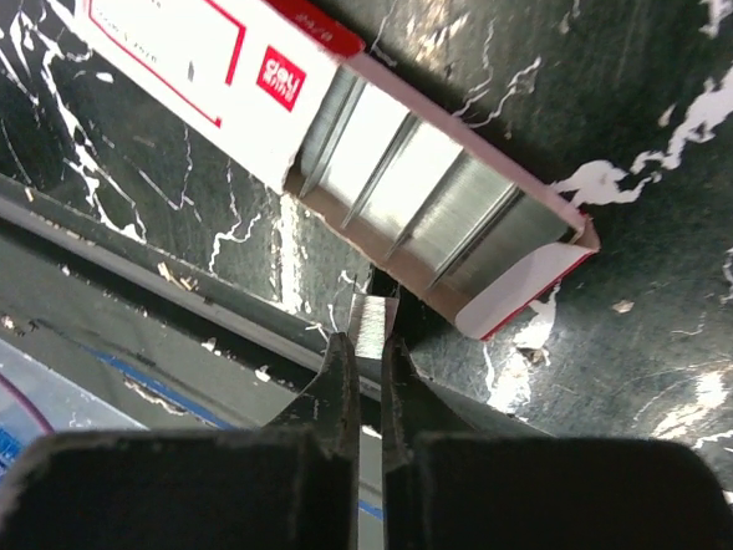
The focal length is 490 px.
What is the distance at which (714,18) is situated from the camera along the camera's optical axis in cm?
7.2

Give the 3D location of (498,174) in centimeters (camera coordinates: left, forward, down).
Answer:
(-2.6, 9.5, -2.0)

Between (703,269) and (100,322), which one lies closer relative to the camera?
(703,269)

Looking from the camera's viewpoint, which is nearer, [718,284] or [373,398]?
[718,284]

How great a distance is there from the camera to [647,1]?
74 millimetres

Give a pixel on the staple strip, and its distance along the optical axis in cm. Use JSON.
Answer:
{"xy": [372, 322], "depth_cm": 14.1}

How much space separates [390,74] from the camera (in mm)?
99

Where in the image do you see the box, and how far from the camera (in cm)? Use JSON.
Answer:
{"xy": [225, 59], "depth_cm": 10.5}

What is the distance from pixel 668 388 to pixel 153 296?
0.20m

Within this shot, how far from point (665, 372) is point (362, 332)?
0.08 meters

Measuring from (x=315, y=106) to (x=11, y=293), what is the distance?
270mm

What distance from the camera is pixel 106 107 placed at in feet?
0.50

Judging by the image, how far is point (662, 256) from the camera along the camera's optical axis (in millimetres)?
95

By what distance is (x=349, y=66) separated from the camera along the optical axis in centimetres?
9.5

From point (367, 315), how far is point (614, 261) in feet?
0.22

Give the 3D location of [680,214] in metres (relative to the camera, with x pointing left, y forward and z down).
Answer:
(-0.059, 0.089, -0.011)

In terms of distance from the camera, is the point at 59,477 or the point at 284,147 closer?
the point at 59,477

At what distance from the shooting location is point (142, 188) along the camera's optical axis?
0.548 feet

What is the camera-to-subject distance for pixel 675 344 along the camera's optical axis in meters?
0.10

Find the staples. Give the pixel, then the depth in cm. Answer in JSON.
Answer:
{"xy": [437, 214], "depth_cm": 11.1}
